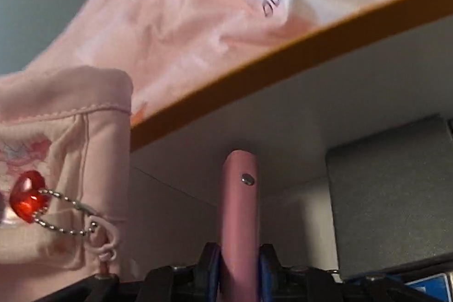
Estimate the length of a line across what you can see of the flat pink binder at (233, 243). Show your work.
True size ≈ 1.6 cm
Endpoints: (218, 244), (260, 243)
Apparent size = √((260 - 218)² + (244 - 243)²) = 42 px
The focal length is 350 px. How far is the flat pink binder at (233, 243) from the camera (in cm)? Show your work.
Distance from the camera = focal length × true size / apparent size = 350 × 1.6 / 42 = 13.3 cm
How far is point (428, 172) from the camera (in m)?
0.154
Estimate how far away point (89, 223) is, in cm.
11.3
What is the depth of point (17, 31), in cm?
115.4
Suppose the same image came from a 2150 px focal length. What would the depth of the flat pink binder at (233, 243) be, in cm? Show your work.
Distance from the camera = focal length × true size / apparent size = 2150 × 1.6 / 42 = 81.9 cm
